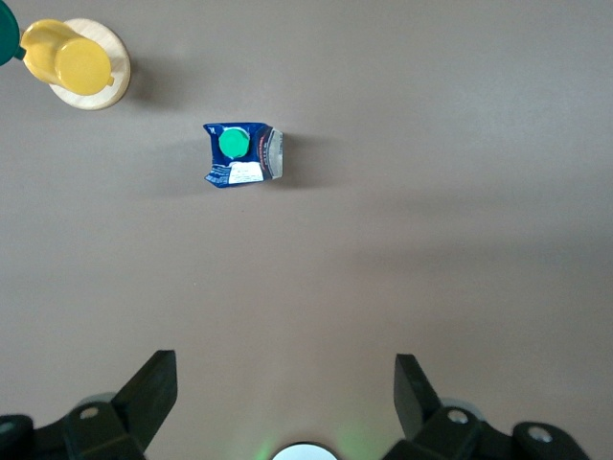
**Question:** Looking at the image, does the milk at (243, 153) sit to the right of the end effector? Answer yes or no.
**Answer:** No

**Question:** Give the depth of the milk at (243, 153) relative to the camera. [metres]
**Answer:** 0.405

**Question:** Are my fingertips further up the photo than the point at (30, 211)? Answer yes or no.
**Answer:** No

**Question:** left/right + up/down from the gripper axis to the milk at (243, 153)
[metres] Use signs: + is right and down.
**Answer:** -0.062, -0.128

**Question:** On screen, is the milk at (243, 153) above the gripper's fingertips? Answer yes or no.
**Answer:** Yes

